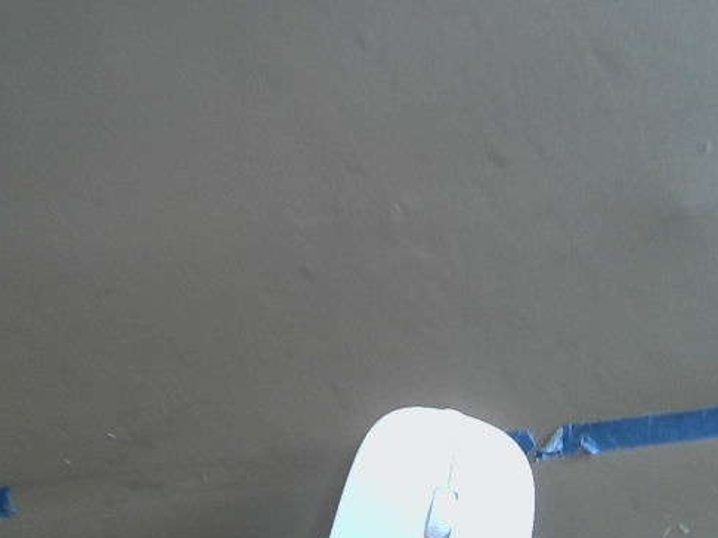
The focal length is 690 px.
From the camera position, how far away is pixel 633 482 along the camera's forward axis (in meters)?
0.223

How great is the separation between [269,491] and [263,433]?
0.061 feet

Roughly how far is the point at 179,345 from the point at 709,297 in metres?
0.166

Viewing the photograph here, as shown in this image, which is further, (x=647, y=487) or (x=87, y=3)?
(x=647, y=487)

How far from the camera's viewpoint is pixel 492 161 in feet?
0.701

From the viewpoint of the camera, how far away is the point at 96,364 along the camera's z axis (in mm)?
210

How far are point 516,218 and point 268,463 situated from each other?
0.358 ft

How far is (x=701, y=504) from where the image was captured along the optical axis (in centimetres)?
22.5

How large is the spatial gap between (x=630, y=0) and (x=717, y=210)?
2.74 inches

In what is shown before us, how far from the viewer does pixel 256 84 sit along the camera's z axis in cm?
20.8

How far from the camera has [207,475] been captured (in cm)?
21.5

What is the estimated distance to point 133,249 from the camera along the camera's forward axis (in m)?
0.209

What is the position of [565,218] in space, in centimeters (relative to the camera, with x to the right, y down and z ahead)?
(6.3, -1.6, 21.6)

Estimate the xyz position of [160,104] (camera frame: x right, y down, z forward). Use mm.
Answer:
(-60, -50, 206)

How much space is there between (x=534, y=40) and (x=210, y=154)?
104mm

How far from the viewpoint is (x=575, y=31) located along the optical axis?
8.37 inches

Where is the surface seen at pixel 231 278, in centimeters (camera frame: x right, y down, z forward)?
(-4.0, 0.3, 21.1)

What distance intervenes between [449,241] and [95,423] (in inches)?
4.91

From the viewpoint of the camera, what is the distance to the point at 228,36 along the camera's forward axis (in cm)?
20.6
